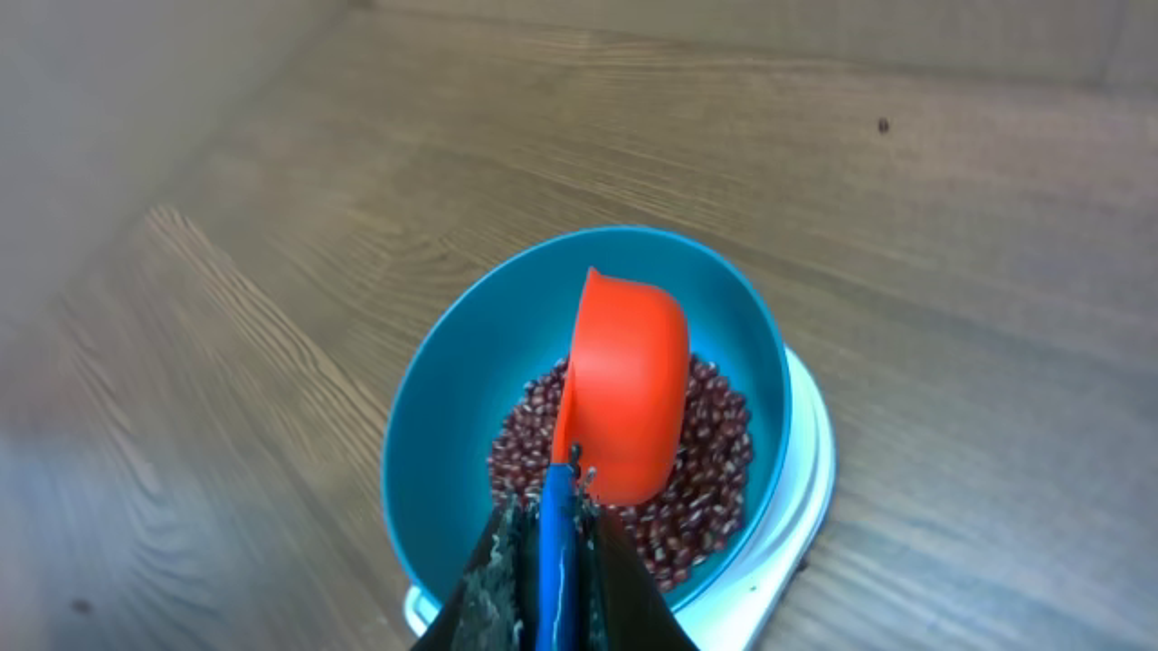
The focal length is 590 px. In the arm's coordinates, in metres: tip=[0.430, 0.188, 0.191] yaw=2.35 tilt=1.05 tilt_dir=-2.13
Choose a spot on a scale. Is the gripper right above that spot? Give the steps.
Scale: pixel (721, 621)
Where the gripper would land: (573, 538)
Error right in the image ~ -0.005 m, after correcting for the viewing angle (in raw pixels, the point is right of the landing spot)
Error up in the image ~ 0.006 m, after correcting for the viewing angle (in raw pixels, the point is below the landing spot)
Image right, in the arm's axes = (cos(yaw), sin(yaw)) = (cos(2.35), sin(2.35)) = (-0.703, 0.711)
Image up, in the arm's axes = (-sin(yaw), cos(yaw)) = (-0.711, -0.703)
Move = error right * image right + error up * image up = -0.005 * (-0.703, 0.711) + 0.006 * (-0.711, -0.703) = (-0.001, -0.008) m
Target = tip + move = (0.430, 0.188) + (-0.001, -0.008) = (0.429, 0.180) m
Length of the move = sqrt((-0.001)**2 + (-0.008)**2) = 0.008 m
Lined up (within 0.02 m)? 0.008 < 0.02, so yes
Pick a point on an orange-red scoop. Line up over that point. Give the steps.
Orange-red scoop: pixel (621, 409)
Where the gripper would land: (573, 538)
Error right in the image ~ -0.003 m
Error up in the image ~ 0.040 m
Image right, in the arm's axes = (cos(yaw), sin(yaw)) = (cos(2.35), sin(2.35)) = (-0.703, 0.711)
Image up, in the arm's axes = (-sin(yaw), cos(yaw)) = (-0.711, -0.703)
Move = error right * image right + error up * image up = -0.003 * (-0.703, 0.711) + 0.040 * (-0.711, -0.703) = (-0.026, -0.030) m
Target = tip + move = (0.430, 0.188) + (-0.026, -0.030) = (0.404, 0.158) m
Length of the move = sqrt((-0.026)**2 + (-0.030)**2) = 0.040 m
Already lined up (within 0.02 m)? 0.040 >= 0.02, so no
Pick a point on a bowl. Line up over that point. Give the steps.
Bowl: pixel (496, 342)
Where the gripper would land: (573, 538)
Error right in the image ~ -0.093 m
Error up in the image ~ 0.130 m
Image right, in the arm's axes = (cos(yaw), sin(yaw)) = (cos(2.35), sin(2.35)) = (-0.703, 0.711)
Image up, in the arm's axes = (-sin(yaw), cos(yaw)) = (-0.711, -0.703)
Move = error right * image right + error up * image up = -0.093 * (-0.703, 0.711) + 0.130 * (-0.711, -0.703) = (-0.027, -0.158) m
Target = tip + move = (0.430, 0.188) + (-0.027, -0.158) = (0.403, 0.030) m
Length of the move = sqrt((-0.027)**2 + (-0.158)**2) = 0.160 m
Already lined up (within 0.02 m)? 0.160 >= 0.02, so no
